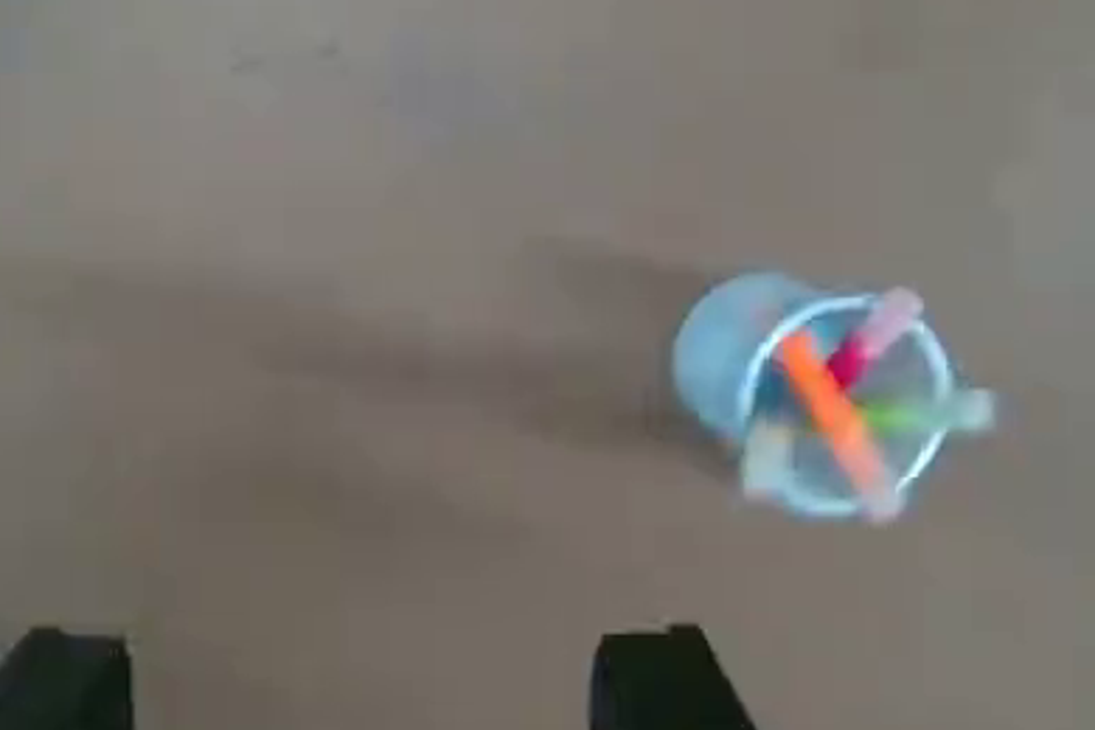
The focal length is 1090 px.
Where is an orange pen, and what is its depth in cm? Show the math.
Position in the image: (832, 411)
Opposite edges: (787, 339), (895, 512)
Apparent size = √((895 − 787)² + (512 − 339)²) = 204 px
Real size ≈ 8.2 cm
Depth = focal length × real size / apparent size = 1090 × 8.2 / 204 = 43.8 cm
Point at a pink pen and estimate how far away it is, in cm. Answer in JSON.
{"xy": [894, 313], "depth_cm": 40.7}
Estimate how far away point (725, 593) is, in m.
0.547
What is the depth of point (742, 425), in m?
0.436
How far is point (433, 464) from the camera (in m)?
0.519
